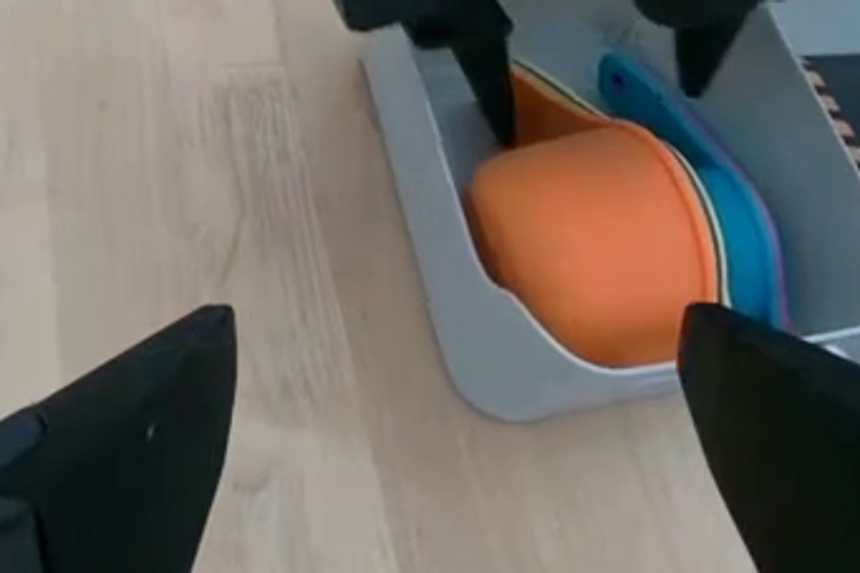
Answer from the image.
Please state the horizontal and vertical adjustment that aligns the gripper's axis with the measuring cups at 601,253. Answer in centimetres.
It's 5.7 centimetres right and 4.7 centimetres down in the gripper's frame.

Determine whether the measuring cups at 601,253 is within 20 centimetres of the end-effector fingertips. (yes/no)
yes

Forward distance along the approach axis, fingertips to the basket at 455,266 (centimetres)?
14.4 centimetres ahead.

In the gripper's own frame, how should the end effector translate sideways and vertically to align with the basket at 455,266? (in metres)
To center the basket at 455,266 on the tool axis, the gripper moves 0.015 metres right and 0.058 metres down.

